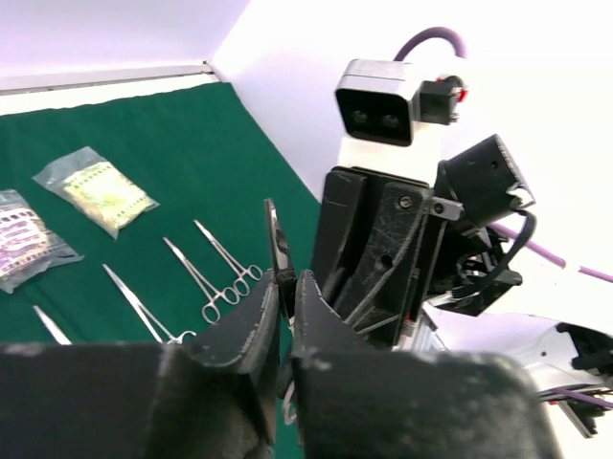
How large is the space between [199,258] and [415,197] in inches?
16.70

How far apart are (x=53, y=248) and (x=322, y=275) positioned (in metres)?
0.344

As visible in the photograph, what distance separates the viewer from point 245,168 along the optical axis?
0.733 meters

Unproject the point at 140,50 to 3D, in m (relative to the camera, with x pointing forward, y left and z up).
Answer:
(0.659, 0.290, 0.325)

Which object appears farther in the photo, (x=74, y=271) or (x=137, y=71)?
(x=137, y=71)

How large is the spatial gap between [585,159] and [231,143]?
2.106 ft

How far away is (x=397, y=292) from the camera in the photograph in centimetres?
21.3

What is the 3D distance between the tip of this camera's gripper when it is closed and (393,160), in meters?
0.102

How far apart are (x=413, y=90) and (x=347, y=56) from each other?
631 millimetres

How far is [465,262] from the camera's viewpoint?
0.294 metres

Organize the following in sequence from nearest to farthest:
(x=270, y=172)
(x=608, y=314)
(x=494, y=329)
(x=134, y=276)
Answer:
(x=608, y=314), (x=134, y=276), (x=270, y=172), (x=494, y=329)

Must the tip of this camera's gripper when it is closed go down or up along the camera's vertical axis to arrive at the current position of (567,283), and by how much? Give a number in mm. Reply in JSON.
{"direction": "down", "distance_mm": 27}

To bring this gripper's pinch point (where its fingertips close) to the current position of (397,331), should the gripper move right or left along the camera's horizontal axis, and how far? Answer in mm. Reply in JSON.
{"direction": "right", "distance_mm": 60}

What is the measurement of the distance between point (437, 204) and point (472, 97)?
22.76 inches

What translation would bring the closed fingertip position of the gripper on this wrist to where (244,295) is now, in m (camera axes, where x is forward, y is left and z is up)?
(0.429, 0.087, -0.077)

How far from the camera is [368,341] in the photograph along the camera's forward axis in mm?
225

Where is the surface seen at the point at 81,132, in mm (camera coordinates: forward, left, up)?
(524, 313, 143)

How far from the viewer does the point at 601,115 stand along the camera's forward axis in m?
0.612

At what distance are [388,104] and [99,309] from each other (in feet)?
1.296

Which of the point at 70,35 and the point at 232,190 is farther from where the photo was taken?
the point at 232,190

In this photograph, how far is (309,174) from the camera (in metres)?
0.887

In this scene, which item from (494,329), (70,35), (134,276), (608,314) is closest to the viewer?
(608,314)

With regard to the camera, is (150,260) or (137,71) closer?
(150,260)

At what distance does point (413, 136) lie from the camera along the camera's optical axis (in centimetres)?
20.2

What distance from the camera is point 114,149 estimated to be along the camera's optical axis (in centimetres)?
54.7

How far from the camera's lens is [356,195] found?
0.670 feet

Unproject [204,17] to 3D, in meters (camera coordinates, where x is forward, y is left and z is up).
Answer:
(0.711, 0.191, 0.413)
